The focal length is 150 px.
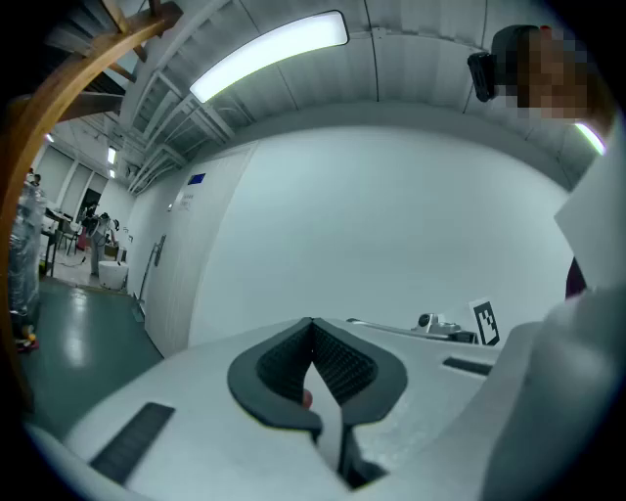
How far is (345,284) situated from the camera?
0.615 meters

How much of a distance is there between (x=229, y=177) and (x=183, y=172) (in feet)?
4.610

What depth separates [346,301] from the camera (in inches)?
23.33

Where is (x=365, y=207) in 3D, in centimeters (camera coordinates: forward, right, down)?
(68.5, 26.1, -19.1)

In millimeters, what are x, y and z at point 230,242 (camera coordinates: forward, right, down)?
(870, -518, -31)

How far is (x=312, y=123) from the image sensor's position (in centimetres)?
100.0

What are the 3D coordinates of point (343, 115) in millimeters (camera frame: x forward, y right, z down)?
(934, 255, -1046)

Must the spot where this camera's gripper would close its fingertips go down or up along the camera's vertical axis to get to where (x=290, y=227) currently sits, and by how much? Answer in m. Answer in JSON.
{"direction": "up", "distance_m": 0.157}

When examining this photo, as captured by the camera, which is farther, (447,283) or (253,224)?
(253,224)

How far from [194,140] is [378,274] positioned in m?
2.667

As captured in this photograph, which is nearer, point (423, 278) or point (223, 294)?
point (423, 278)

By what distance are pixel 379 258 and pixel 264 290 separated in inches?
22.26

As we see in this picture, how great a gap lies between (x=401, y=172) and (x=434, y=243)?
413 millimetres

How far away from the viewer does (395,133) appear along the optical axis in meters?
0.759

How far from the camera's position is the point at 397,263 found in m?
0.576

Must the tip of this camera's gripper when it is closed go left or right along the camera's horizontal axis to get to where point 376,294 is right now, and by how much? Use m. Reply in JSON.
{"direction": "right", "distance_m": 0.259}

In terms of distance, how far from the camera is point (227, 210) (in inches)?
37.95

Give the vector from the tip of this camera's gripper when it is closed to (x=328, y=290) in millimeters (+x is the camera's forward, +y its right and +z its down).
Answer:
(519, 64, 136)

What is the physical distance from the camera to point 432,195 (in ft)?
1.969

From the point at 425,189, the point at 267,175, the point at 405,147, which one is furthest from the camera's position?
the point at 267,175

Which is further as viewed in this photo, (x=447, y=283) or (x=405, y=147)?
(x=405, y=147)

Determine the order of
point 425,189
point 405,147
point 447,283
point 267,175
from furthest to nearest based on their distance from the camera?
point 267,175 > point 405,147 > point 425,189 > point 447,283

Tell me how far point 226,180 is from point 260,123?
0.791m

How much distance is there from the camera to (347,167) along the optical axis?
2.558 ft

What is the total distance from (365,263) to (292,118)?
140.9 centimetres

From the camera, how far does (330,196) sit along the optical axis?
2.485 feet

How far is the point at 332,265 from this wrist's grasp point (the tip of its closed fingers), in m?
0.551
